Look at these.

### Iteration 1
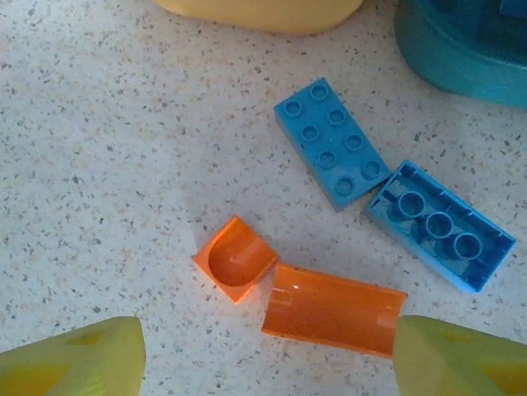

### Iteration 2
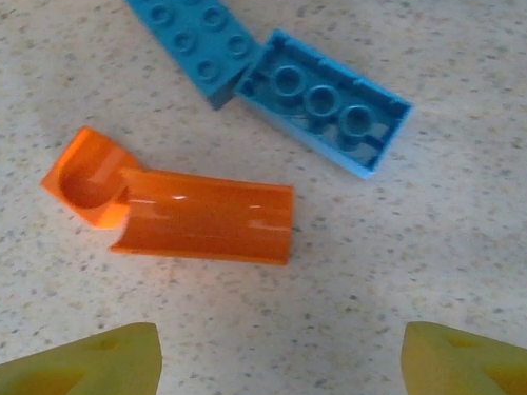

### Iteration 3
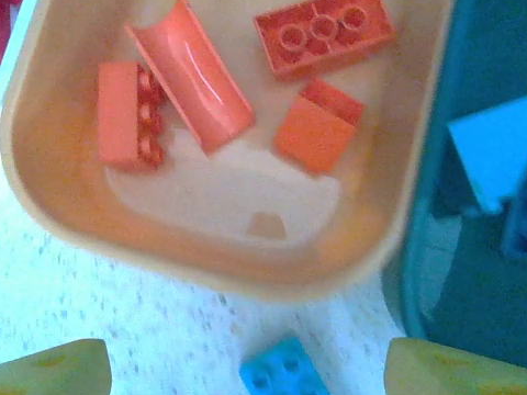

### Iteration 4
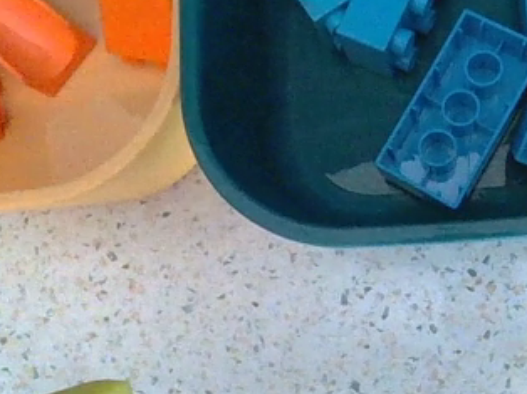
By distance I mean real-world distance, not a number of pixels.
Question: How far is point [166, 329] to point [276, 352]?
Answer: 0.045m

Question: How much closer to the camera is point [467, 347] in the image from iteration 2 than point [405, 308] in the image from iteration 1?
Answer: 0.149m

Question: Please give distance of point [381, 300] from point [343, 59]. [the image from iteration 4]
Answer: 0.094m

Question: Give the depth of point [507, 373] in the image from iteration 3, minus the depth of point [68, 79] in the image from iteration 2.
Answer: -0.122m

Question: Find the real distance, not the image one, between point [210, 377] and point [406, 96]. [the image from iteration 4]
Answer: 0.131m

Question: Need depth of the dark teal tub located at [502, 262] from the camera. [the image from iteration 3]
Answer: 0.217m

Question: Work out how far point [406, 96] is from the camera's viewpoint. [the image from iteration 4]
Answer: 0.244m

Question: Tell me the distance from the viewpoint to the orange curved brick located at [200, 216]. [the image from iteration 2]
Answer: 0.162m

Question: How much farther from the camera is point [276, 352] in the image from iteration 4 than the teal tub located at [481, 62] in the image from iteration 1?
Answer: 0.071m

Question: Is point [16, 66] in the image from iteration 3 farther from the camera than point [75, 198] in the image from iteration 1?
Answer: no

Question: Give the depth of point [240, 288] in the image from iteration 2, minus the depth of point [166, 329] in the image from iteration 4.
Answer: -0.085m

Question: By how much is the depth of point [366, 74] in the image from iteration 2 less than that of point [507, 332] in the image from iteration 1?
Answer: 0.035m

